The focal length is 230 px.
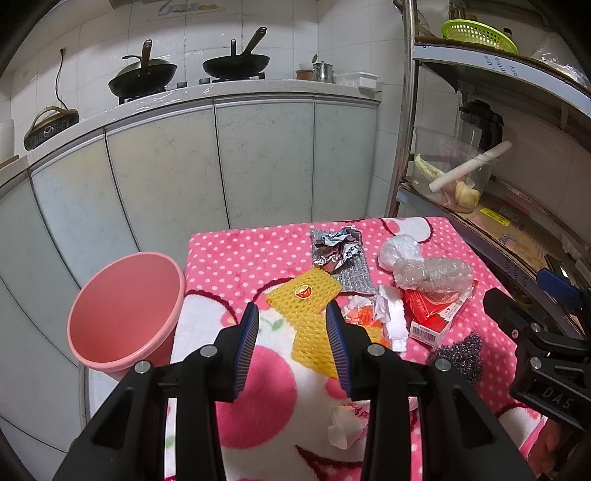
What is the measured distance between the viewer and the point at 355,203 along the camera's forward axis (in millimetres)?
1191

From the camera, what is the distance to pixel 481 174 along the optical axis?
38.3 centimetres

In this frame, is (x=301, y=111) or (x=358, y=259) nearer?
(x=358, y=259)

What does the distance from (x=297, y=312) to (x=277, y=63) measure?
1440 mm

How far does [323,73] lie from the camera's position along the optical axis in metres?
0.901

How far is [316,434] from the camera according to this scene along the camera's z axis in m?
0.150

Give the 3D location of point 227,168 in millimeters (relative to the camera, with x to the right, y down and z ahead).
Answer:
(-244, -305, 776)

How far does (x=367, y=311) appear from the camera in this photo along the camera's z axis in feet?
0.703

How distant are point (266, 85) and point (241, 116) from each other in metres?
0.147

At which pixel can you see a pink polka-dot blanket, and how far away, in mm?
(229,251), 346 mm

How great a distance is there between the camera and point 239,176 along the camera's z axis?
0.816 meters

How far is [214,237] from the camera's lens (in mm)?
364

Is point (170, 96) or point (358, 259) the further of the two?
point (170, 96)

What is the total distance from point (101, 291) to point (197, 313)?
0.234 m

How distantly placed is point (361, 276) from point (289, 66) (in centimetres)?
141.5

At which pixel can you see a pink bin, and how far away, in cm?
(125, 314), 34.6 cm

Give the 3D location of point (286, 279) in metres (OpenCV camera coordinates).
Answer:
(-0.011, 0.038, 0.306)

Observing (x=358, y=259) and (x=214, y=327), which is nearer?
(x=214, y=327)

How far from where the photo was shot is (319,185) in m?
1.016
